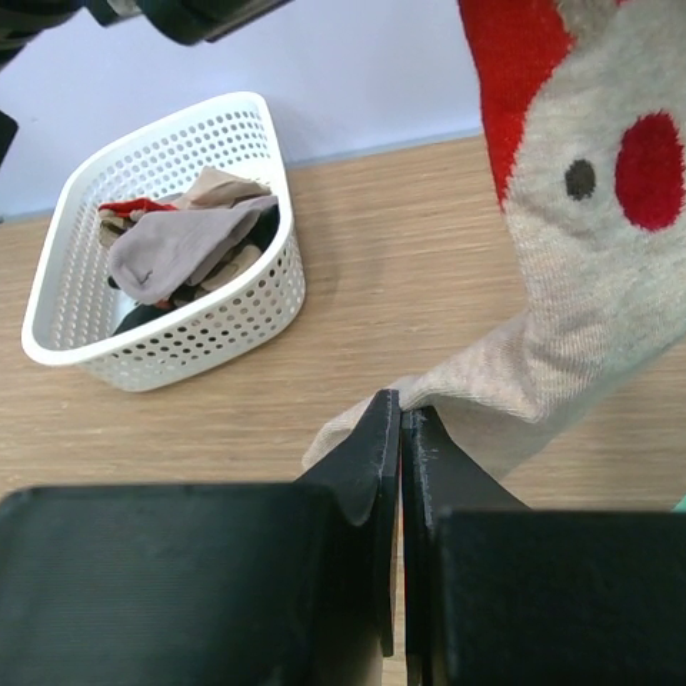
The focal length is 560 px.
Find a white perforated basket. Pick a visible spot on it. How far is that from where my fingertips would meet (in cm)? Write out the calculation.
Where the fingertips would meet: pixel (401, 410), depth ≈ 14.9 cm
White perforated basket: pixel (75, 313), depth ≈ 50.3 cm
Ahead = object depth - fingertip depth = 50.3 - 14.9 = 35.4 cm
Right of the fingertips ≈ -30.3 cm
Down from the fingertips ≈ -4.4 cm
Distance = sqrt(ahead^2 + right^2 + down^2) = sqrt(35.4^2 + (-30.3)^2 + (-4.4)^2) = 46.8 cm
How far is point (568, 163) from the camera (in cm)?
8.8
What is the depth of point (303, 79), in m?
0.611
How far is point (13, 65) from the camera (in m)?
0.645
